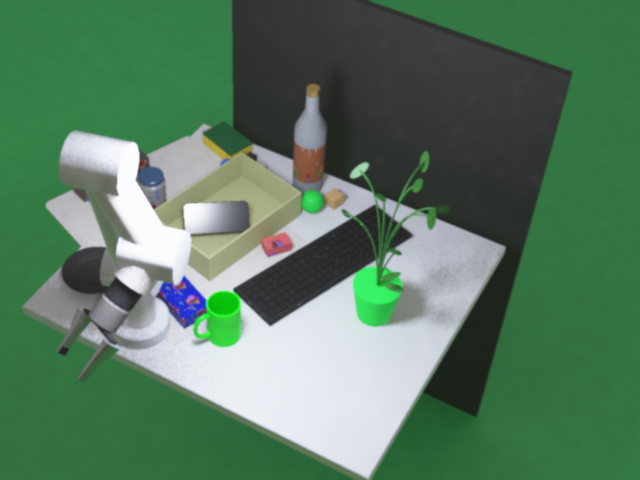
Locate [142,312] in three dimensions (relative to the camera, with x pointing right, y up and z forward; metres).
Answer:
(-0.369, -0.151, 2.221)

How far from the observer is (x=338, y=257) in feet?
8.046

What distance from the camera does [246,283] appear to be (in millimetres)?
2383

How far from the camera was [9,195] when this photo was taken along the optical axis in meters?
3.841

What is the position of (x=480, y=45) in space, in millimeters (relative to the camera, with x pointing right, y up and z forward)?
(361, 437, 2400)

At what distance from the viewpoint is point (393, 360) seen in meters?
2.279

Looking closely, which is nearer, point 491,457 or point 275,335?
point 275,335

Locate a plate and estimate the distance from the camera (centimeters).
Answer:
[84, 270], 240.2 centimeters

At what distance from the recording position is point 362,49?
8.451 ft

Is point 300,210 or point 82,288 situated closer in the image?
point 82,288

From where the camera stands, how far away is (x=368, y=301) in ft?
7.420

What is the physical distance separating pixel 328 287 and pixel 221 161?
46.9 cm

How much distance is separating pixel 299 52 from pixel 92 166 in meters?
1.004

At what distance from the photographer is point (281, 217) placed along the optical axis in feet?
8.201

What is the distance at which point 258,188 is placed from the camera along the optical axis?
2.617 m

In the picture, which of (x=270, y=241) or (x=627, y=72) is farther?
(x=627, y=72)

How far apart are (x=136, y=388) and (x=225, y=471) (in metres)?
0.407

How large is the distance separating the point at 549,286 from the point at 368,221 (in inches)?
52.53
